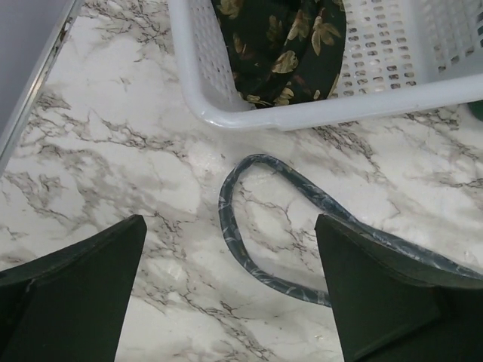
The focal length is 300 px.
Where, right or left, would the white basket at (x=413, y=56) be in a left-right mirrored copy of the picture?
Left.
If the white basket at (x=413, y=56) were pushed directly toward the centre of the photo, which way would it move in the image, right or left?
Left.
